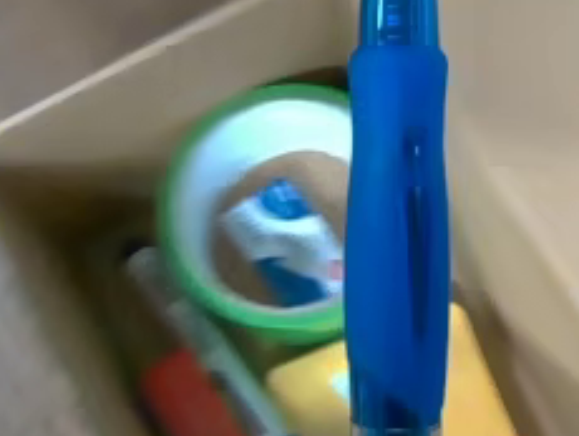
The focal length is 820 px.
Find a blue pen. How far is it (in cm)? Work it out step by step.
Position in the image: (399, 265)
Endpoints: (348, 281), (449, 281)
Size in the image = 449 - 348 = 101 px
Real size ≈ 1.1 cm
Depth = focal length × real size / size in the image = 820 × 1.1 / 101 = 8.9 cm
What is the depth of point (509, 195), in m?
0.237
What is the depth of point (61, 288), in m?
0.272
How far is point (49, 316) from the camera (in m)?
0.239
